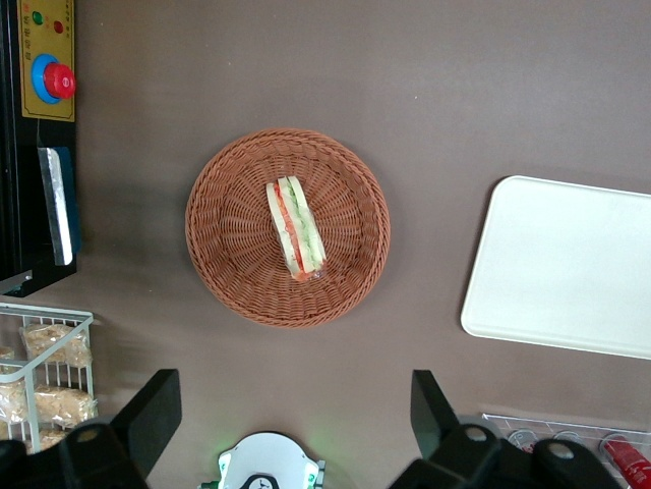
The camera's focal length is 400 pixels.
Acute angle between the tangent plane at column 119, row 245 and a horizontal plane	0°
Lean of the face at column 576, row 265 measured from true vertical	90°
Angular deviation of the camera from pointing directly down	16°
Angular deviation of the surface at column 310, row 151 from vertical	30°
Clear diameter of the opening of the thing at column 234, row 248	27.4 centimetres
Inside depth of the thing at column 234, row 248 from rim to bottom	4.5 centimetres
